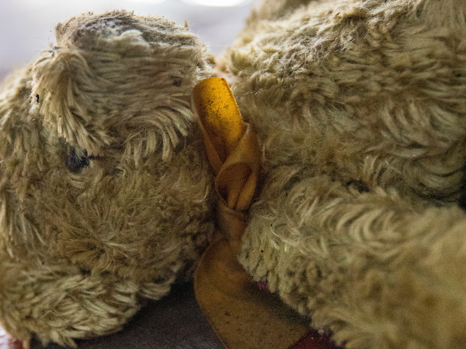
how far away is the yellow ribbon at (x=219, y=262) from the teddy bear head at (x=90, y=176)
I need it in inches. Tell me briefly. They're about 2.0 inches apart.
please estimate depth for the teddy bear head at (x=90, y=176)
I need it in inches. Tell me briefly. Its depth is about 8.9 inches.
